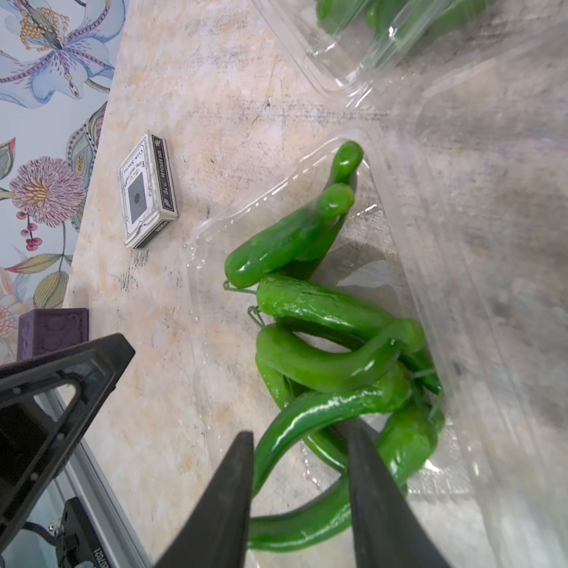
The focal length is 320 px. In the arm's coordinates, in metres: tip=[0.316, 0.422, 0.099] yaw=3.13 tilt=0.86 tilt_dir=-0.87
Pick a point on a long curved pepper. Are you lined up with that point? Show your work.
Long curved pepper: pixel (313, 410)
Where the gripper would land if lowered vertically: (358, 424)
Error right in the picture ≈ -0.019 m
Error up in the picture ≈ 0.003 m
Picture right, in the arm's axes = (cos(yaw), sin(yaw)) = (cos(3.13), sin(3.13)) = (-1.000, 0.012)
Picture up, in the arm's axes = (-sin(yaw), cos(yaw)) = (-0.012, -1.000)
Move = error right * picture right + error up * picture up = -0.019 * (-1.000, 0.012) + 0.003 * (-0.012, -1.000) = (0.019, -0.003) m
New position = tip + move = (0.316, 0.422) + (0.019, -0.003) = (0.335, 0.419) m
Length of the move = sqrt(0.019^2 + (-0.003)^2) = 0.019 m
Lined up (within 0.02 m)? 0.019 < 0.02, so yes
